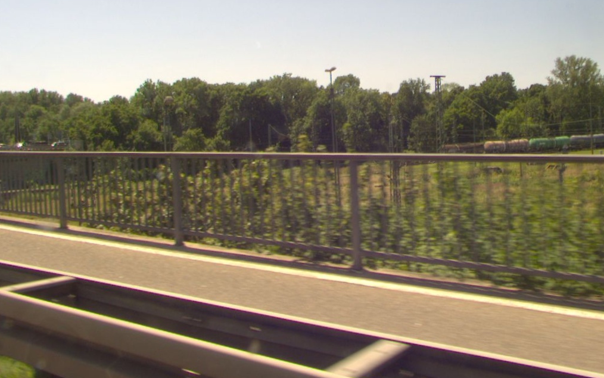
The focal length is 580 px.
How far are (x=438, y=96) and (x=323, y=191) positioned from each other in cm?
5958

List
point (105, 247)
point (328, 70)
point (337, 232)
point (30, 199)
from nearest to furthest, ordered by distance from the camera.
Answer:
point (337, 232), point (105, 247), point (30, 199), point (328, 70)

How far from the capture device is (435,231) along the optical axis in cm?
581

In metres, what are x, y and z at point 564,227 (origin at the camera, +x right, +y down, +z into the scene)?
(2.15, 0.30, 4.66)

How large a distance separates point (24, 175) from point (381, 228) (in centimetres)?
545

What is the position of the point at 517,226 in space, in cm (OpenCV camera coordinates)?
(190, 32, 507)

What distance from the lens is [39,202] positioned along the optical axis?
8.55 m

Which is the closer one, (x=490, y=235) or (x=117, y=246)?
(x=490, y=235)

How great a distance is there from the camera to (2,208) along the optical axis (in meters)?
9.18

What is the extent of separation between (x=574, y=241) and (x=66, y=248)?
5371mm

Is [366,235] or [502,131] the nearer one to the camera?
[366,235]

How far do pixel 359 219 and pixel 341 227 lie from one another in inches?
32.2

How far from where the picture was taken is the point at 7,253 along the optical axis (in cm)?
685

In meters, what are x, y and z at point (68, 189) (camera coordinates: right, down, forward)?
(-3.07, -0.01, 8.01)

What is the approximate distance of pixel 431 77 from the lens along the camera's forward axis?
6285 cm

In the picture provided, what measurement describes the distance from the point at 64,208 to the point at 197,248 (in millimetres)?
2433

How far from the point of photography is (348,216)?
627 centimetres

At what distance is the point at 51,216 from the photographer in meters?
8.35

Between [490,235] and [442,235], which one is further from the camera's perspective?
[442,235]

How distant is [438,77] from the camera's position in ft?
207

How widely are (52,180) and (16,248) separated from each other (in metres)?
1.54

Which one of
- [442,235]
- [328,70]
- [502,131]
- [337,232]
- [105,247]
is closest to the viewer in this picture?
[442,235]

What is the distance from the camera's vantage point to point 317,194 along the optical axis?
556cm
